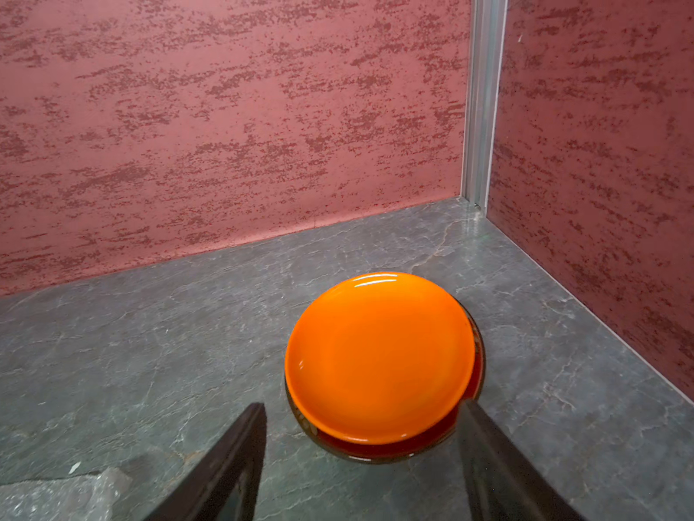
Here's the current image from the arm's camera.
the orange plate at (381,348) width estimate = 0.146 meters
